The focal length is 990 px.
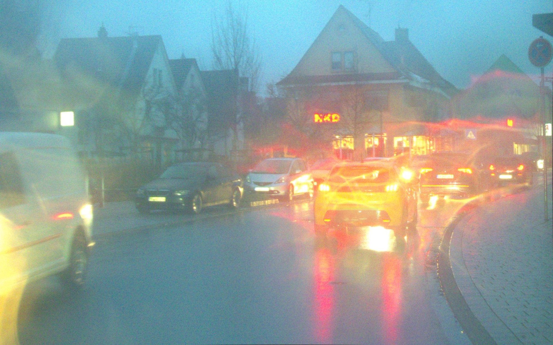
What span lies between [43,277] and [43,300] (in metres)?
0.33

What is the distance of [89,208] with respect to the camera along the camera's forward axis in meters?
11.6

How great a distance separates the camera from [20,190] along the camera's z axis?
9366 millimetres

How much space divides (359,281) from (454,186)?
1318 centimetres

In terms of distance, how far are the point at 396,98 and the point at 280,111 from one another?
30.8 m

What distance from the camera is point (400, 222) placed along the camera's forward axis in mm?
17504

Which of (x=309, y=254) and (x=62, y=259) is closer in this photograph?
(x=62, y=259)

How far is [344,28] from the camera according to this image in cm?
7589

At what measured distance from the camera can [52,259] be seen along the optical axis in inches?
406

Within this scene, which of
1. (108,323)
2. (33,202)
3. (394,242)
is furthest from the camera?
(394,242)

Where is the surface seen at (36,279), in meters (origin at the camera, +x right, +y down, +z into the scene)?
(-2.35, 1.09, 9.75)

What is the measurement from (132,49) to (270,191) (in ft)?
138

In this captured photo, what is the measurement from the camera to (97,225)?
1170cm

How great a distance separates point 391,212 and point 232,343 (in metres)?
9.84

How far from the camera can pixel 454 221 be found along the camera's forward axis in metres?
30.1

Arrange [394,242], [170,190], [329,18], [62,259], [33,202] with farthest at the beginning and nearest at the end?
[329,18], [170,190], [394,242], [62,259], [33,202]

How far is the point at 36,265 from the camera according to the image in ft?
32.2

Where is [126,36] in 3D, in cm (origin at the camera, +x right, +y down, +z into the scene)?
(-1124, -998, 7477)

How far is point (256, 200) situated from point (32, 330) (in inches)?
885

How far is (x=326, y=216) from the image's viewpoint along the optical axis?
1776 cm

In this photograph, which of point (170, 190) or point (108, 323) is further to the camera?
point (170, 190)

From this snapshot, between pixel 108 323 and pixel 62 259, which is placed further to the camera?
pixel 62 259

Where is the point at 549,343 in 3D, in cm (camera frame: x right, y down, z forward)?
(216, 137, 777)
